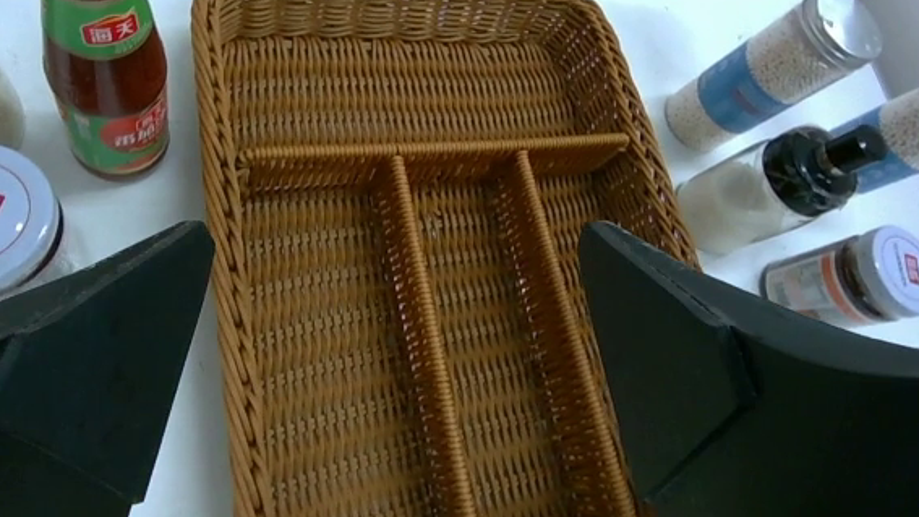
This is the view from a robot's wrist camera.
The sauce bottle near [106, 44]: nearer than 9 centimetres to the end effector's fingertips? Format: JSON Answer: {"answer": false}
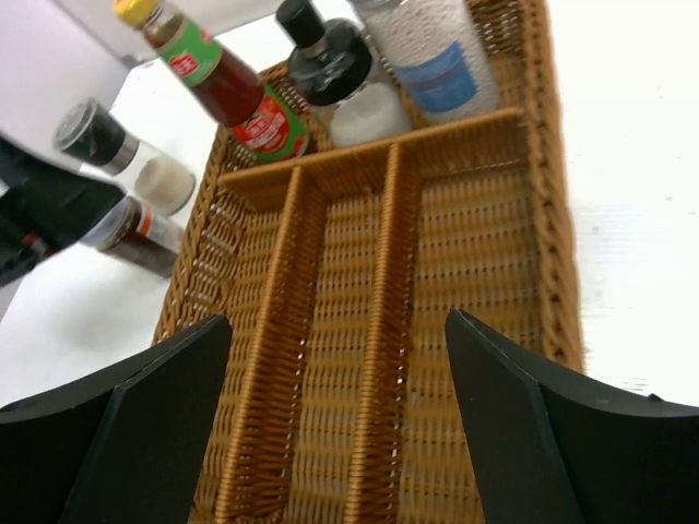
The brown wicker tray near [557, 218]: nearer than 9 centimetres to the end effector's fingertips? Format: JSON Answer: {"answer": false}
